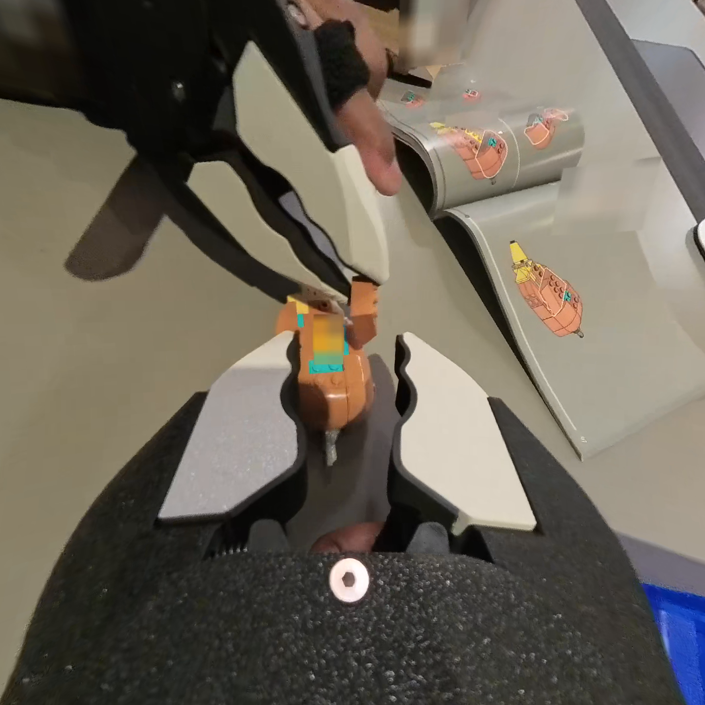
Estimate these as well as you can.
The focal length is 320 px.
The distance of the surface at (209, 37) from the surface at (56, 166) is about 7.2 in.
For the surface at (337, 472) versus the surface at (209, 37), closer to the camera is the surface at (209, 37).
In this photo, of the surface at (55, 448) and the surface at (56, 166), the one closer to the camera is the surface at (55, 448).
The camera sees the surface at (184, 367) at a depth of 6.8 in.
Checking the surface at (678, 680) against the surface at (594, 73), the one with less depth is the surface at (678, 680).
